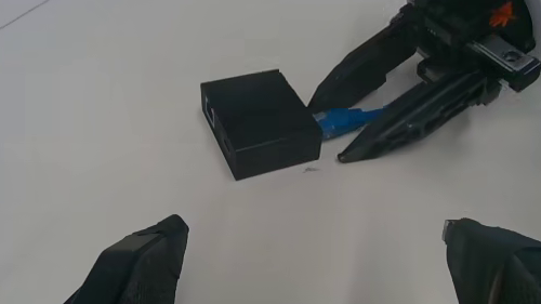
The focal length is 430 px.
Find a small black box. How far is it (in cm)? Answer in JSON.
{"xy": [265, 130], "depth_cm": 19.3}
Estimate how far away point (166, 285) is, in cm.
8.8
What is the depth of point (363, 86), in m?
0.23
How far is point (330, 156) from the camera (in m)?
0.21
